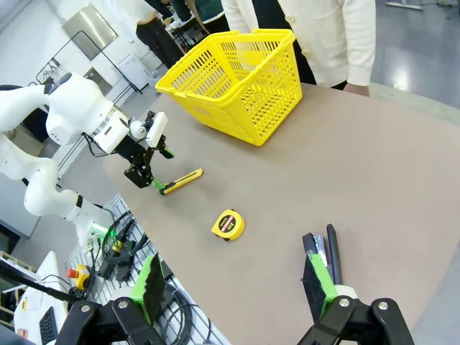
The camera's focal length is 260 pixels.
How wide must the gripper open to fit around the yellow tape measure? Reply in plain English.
Side to side, the width of the yellow tape measure is about 6.0cm.

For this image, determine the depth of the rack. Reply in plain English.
Measured from the camera, the rack is 57.6cm away.

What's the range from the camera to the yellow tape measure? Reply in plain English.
The range from the camera to the yellow tape measure is 51.8cm.

